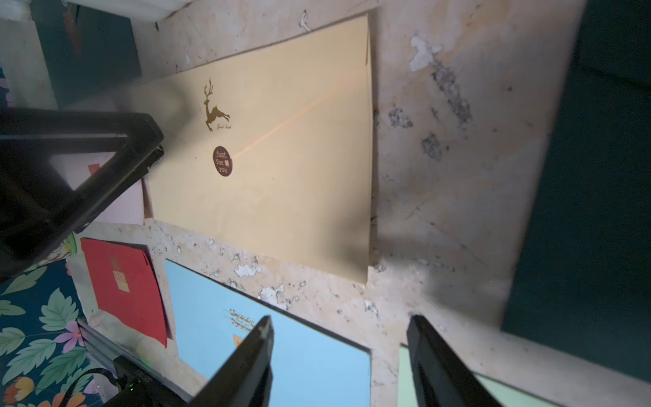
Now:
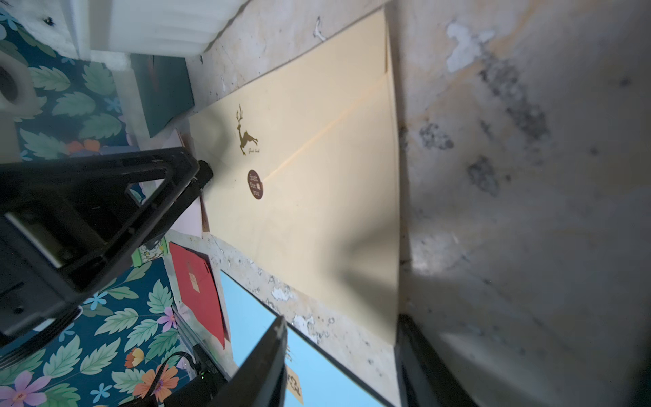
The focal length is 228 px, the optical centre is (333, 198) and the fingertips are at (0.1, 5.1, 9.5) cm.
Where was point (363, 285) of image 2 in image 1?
[339, 243]
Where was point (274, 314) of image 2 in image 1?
[239, 293]
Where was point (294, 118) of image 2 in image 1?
[275, 96]
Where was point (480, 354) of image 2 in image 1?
[427, 278]
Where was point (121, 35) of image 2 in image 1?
out of view
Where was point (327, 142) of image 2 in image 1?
[308, 120]
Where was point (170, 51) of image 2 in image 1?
[115, 8]
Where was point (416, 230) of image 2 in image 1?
[382, 191]
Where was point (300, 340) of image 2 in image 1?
[271, 311]
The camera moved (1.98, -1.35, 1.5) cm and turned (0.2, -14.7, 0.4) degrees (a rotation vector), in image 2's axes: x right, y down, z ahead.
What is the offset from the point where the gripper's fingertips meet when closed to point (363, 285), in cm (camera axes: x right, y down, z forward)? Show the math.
In image 1: (339, 243)
Lens distortion: small
Without the rotation = (339, 243) rotated by (-0.2, 14.7, -0.4) degrees = (400, 245)
Parallax in y = 245 - 285 = -40 px
Pixels from centre = 245 - 198 = 47 px
Depth = (focal length * move down - pixels from centre * move ahead) / parallax = (228 * (-1.35) - 47 * 1.5) / (-40) = (-307.8 - 70.5) / (-40) = -378.3 / (-40) = 9.5 cm
Right of the camera ≈ 1.2 cm
Down from the camera ≈ 3.4 cm
Offset = (right, down, depth) - fingertips = (1.2, 3.4, 9.5) - (0.1, 5.1, 9.5) = (1.1, -1.7, 0.0) cm
Between the fingers? maybe
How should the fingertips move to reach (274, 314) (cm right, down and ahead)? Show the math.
In image 1: (239, 293)
Lens distortion: small
Without the rotation = (239, 293) rotated by (-0.2, 14.7, -0.4) degrees = (303, 288)
Parallax in x = 303 - 274 = 29 px
Pixels from centre = 303 - 333 = -30 px
Depth = (focal length * move right - pixels from centre * move ahead) / parallax = (228 * 1.98 - (-30) * 1.5) / 29 = (451.44 - (-45)) / 29 = 496.44 / 29 = 17.1 cm
Right of the camera ≈ -4.5 cm
Down from the camera ≈ 8.1 cm
Offset = (right, down, depth) - fingertips = (-4.5, 8.1, 17.1) - (0.1, 5.1, 9.5) = (-4.6, 3.0, 7.6) cm
Between the fingers? no
